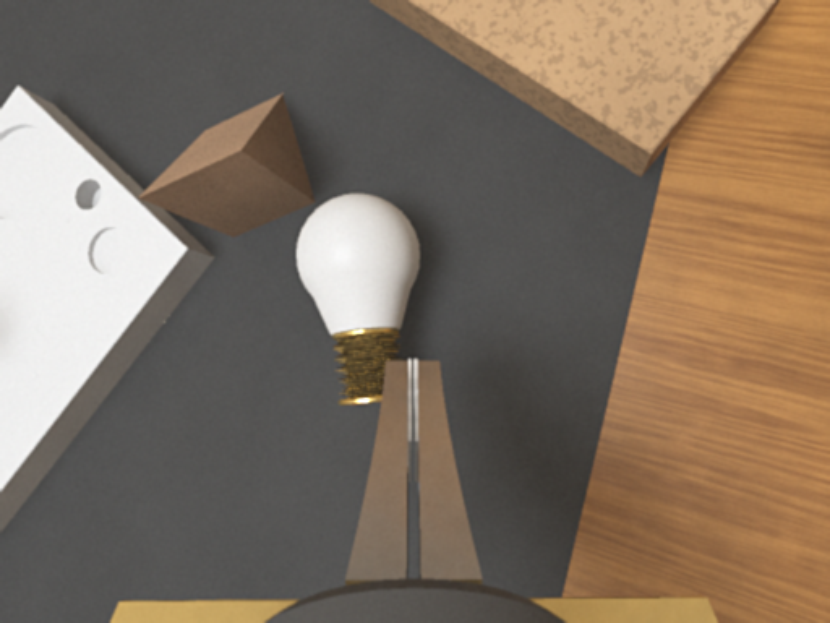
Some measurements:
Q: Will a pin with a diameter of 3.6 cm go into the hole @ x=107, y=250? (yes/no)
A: no
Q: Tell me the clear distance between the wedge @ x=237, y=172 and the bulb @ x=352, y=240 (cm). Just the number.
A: 1.9
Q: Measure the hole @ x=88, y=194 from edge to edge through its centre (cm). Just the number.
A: 1.5
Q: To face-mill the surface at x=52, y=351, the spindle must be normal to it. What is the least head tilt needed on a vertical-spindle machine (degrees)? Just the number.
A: 0
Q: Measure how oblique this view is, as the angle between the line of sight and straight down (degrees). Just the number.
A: 16
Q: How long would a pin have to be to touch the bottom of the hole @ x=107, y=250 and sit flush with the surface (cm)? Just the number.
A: 0.3
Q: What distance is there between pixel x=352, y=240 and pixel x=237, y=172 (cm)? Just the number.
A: 5.1
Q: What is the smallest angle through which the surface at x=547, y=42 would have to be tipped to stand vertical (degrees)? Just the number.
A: 90
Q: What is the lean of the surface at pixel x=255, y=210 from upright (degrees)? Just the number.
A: 0
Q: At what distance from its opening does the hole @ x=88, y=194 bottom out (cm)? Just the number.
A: 1.0
